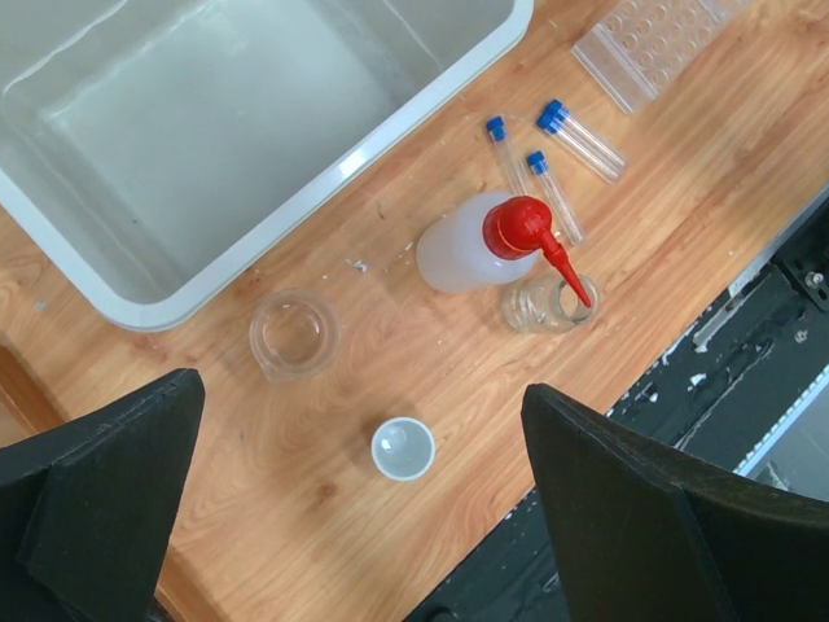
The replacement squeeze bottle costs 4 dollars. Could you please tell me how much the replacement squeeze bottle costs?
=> 4 dollars
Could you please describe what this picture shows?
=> Two dark gripper fingers are over a wooden surface holding a large grey tray, a white bottle with a red top, blue-capped tubes, a clear rack, clear glass containers and a small white cup.
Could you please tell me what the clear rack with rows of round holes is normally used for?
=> Holding test tubes upright
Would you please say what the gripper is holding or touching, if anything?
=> Nothing; the gripper is empty
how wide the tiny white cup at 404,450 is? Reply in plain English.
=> Probably around 4.6 cm.
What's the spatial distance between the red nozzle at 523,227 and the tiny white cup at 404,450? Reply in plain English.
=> 18.9 cm
